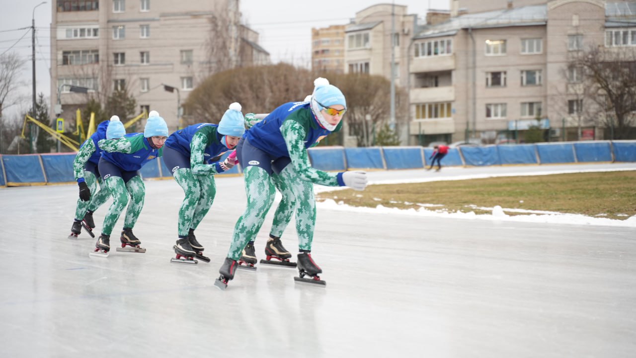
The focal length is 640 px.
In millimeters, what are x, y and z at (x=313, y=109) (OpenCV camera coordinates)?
(-43, -634, 5836)

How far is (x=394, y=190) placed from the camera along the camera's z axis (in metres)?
21.2

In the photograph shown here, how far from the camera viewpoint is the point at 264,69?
53031mm

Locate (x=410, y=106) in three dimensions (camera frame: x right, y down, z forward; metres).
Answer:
(10.07, -7.85, 69.31)

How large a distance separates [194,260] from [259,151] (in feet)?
6.62

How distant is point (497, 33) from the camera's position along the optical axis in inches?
2579

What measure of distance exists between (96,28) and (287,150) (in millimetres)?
71410

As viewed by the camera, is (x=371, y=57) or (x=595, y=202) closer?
(x=595, y=202)

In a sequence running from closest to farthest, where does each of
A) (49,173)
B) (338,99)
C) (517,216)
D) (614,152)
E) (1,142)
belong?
(338,99), (517,216), (49,173), (1,142), (614,152)

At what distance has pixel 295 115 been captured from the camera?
5871 mm

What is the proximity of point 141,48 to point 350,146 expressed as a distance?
25714mm

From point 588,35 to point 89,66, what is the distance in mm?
52538

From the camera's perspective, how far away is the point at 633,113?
50.8 m

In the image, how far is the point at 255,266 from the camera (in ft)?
24.0

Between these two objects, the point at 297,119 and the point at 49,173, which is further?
the point at 49,173

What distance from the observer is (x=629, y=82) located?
4994 centimetres

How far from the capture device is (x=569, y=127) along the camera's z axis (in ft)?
190

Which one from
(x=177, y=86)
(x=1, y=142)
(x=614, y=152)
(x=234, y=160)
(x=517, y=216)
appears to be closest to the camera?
(x=234, y=160)

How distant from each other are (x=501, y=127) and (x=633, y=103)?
651 inches

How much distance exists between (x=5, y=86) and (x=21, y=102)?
15.4 ft

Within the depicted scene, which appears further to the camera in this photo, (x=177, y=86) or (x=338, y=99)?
(x=177, y=86)

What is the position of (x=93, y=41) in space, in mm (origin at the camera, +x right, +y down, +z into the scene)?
(-25151, -15424, 71375)

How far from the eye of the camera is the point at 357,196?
18797mm
